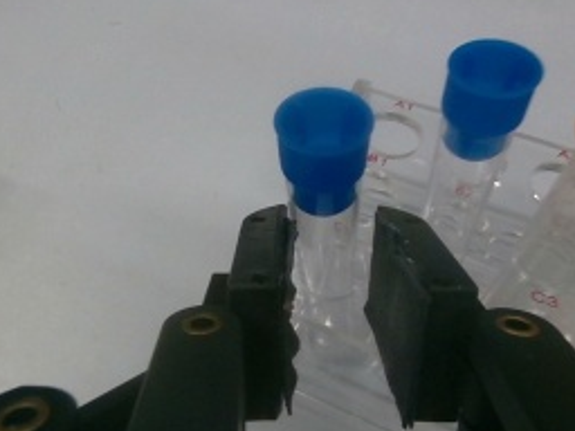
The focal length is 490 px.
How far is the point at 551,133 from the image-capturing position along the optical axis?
23.6 centimetres

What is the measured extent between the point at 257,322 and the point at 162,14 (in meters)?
0.268

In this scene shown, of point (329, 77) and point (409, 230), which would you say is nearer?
point (409, 230)

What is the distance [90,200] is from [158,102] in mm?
66

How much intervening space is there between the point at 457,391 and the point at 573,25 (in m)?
0.286

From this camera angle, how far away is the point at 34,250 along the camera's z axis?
0.665 ft

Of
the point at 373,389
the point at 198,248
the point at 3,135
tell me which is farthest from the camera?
the point at 3,135

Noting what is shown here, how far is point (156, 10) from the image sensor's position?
0.297 m

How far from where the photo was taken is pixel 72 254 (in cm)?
20.1

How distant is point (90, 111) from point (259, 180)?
0.099m

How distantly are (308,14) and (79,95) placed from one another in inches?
5.50

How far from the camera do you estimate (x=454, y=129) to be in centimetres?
9.8

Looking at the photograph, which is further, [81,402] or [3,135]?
[3,135]

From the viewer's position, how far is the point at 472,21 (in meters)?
0.288

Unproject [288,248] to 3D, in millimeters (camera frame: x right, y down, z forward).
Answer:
(0, 6, 88)

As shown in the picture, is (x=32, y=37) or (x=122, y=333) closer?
(x=122, y=333)

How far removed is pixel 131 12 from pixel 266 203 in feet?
0.549

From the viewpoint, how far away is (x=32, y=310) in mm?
187

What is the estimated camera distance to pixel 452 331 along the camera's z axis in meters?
0.074

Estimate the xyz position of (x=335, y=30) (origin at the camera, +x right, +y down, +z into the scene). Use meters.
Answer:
(0.028, -0.107, 0.284)

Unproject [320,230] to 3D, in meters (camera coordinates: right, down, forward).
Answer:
(0.006, 0.003, 0.085)

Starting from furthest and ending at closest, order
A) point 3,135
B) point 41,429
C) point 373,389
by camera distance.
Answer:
point 3,135, point 373,389, point 41,429

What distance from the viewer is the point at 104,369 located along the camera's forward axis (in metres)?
0.174
